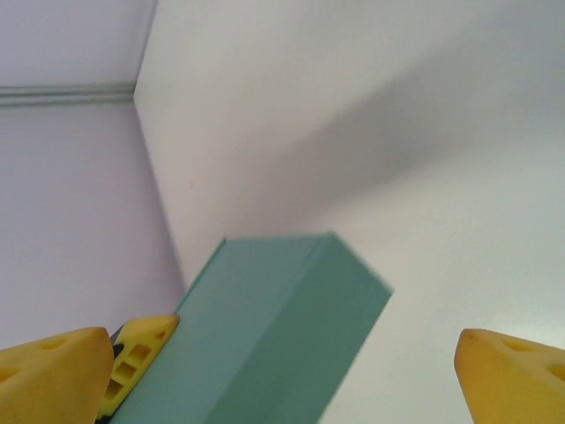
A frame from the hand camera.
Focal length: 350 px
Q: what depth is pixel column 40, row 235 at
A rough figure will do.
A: About 70 cm.
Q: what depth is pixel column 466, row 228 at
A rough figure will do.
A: About 20 cm.
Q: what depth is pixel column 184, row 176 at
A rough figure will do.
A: About 62 cm.
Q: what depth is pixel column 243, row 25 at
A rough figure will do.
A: About 34 cm.
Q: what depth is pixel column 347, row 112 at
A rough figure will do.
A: About 25 cm.
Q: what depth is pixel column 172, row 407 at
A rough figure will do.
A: About 14 cm.
